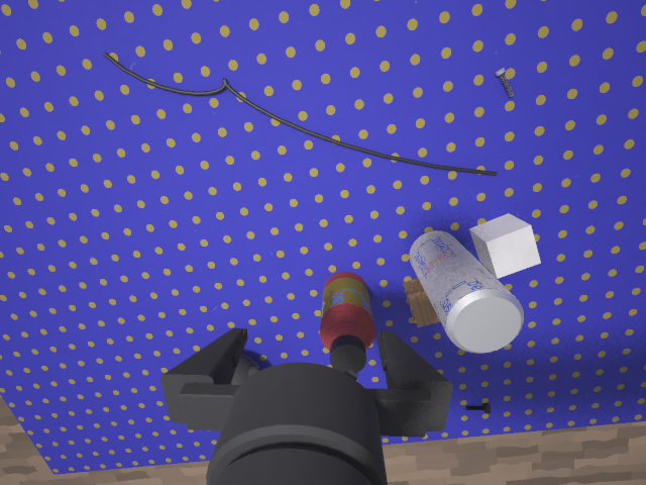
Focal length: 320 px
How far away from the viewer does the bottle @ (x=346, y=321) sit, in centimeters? The bottle @ (x=346, y=321) sits about 28 centimeters away.
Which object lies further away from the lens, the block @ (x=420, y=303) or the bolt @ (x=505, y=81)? The block is further.
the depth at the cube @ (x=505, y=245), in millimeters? 298 millimeters, roughly.
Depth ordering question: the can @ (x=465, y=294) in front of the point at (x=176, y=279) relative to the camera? yes
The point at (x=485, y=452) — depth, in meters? The point at (x=485, y=452) sits about 1.27 meters away.
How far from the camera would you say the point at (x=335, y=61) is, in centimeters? I'd say 29 centimeters.
